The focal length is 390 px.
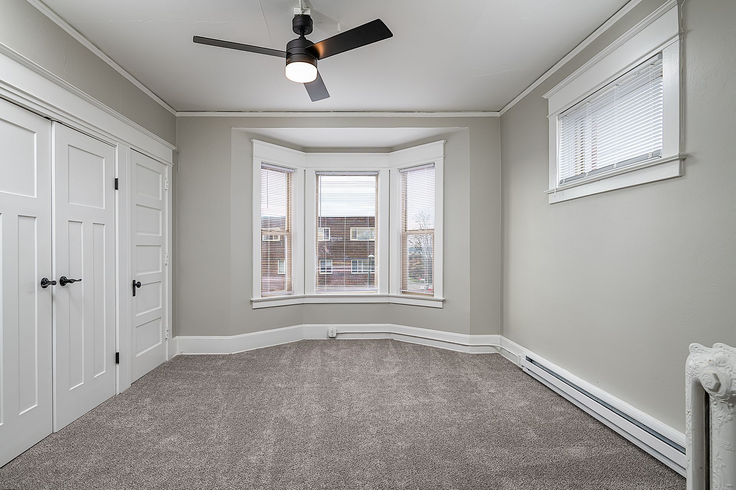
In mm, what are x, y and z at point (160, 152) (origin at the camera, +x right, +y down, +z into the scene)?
(-2089, -937, 3896)

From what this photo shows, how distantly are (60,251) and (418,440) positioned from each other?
2.61 meters

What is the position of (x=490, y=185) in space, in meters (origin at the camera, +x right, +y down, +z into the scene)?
(1.38, -0.67, 4.35)

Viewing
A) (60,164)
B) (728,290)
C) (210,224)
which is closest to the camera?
(728,290)

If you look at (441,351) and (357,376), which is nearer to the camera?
(357,376)

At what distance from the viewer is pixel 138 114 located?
3.49 meters

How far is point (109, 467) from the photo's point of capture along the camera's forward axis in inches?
81.8

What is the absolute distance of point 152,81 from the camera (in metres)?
3.48

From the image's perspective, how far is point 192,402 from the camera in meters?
2.96

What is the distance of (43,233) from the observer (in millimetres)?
2402

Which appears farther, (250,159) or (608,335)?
(250,159)

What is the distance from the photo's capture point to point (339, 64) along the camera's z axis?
10.5 feet

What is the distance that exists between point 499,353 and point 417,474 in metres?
2.56

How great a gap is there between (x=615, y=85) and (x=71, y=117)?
3.63m

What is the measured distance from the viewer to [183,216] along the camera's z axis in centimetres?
428

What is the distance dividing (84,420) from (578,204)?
387 centimetres

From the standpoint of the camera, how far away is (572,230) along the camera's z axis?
3004 millimetres

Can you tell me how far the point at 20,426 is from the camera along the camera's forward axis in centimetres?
221

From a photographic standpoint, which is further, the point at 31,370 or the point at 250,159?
the point at 250,159

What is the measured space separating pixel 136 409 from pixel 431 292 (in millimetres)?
3162

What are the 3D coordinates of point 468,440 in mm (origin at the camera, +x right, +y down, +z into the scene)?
(619, 1202, 2377)

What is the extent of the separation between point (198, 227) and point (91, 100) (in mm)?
1728

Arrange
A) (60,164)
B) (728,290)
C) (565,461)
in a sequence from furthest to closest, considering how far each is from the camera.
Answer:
(60,164), (565,461), (728,290)
